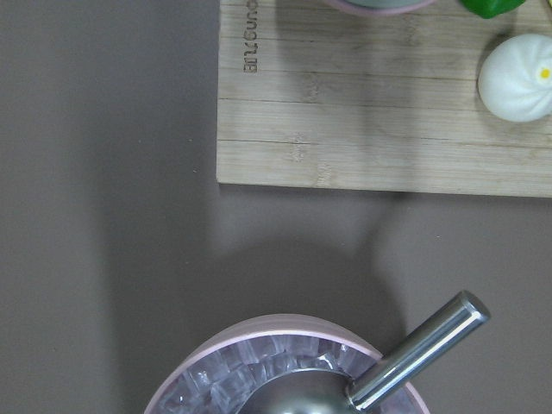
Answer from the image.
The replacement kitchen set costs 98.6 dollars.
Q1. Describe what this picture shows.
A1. A pink-rimmed bowl of clear ice-like cubes with a metal scoop sits on a grey surface, near a wooden board holding a white, ridged, rounded object and parts of other items.

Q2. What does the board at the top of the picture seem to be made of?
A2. It seems to be made of light-coloured wood or bamboo.

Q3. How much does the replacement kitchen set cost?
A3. 98.6 dollars

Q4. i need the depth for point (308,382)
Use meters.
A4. about 0.253 m

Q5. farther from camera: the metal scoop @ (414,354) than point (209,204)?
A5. nope

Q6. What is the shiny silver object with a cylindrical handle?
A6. It looks like a metal scoop.

